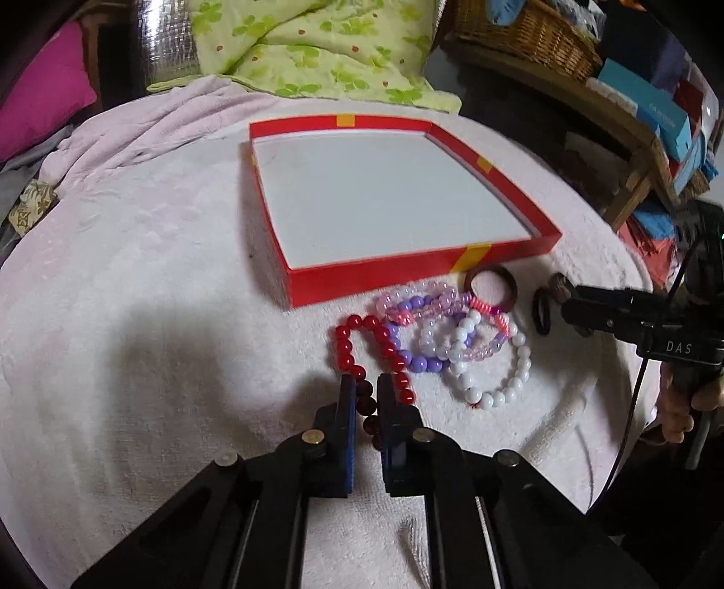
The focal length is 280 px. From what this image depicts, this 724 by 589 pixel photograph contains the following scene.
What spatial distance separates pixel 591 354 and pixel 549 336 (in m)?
0.056

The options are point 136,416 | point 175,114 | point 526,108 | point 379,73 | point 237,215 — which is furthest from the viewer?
point 526,108

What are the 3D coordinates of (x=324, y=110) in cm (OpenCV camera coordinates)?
(-6.9, -37.1, 41.5)

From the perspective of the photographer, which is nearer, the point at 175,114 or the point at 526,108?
the point at 175,114

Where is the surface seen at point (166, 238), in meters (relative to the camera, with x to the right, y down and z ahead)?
(-0.158, -0.059, 0.179)

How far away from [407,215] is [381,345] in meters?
0.123

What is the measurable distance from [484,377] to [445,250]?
0.267 feet

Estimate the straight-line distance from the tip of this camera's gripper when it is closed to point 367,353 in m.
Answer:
0.025

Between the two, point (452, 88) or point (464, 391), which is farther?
point (452, 88)

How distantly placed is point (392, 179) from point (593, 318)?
218mm

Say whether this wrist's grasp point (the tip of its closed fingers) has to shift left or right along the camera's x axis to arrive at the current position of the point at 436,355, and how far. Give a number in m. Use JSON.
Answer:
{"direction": "right", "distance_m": 0.041}

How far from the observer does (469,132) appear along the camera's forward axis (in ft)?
1.582

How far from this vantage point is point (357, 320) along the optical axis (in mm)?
158

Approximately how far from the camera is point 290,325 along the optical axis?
0.154 metres

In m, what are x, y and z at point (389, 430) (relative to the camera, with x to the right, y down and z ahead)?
(0.009, 0.039, 0.085)

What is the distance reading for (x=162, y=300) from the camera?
0.148 meters

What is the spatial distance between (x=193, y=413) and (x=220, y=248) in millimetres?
119

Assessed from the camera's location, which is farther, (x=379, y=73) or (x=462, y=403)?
(x=379, y=73)

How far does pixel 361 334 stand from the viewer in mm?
159

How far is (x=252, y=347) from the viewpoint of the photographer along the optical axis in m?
0.143

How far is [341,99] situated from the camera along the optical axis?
482mm

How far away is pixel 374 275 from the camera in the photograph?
16.1cm

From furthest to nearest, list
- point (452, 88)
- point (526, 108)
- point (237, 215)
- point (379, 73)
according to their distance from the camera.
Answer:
point (452, 88) → point (526, 108) → point (379, 73) → point (237, 215)

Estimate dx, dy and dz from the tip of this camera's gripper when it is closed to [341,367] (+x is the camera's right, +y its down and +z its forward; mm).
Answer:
(-10, -6, 11)

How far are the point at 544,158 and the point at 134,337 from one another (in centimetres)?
111.0

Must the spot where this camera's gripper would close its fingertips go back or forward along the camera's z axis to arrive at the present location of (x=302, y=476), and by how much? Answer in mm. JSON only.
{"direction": "back", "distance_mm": 66}

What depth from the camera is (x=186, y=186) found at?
0.221 m
